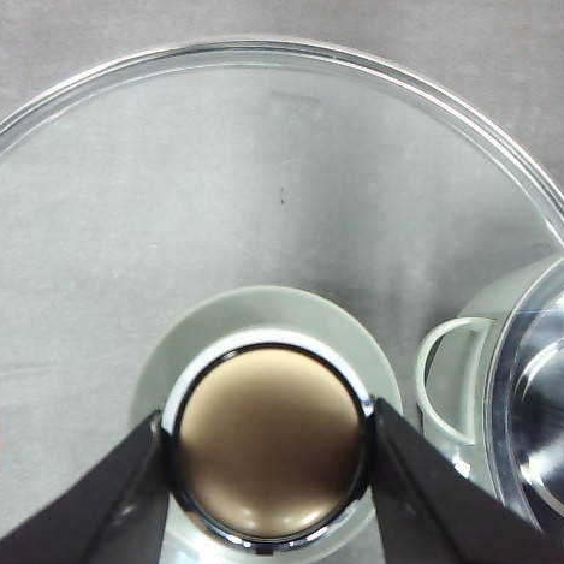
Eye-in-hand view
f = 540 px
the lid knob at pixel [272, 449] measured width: 0.042 m
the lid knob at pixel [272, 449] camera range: 0.110 m
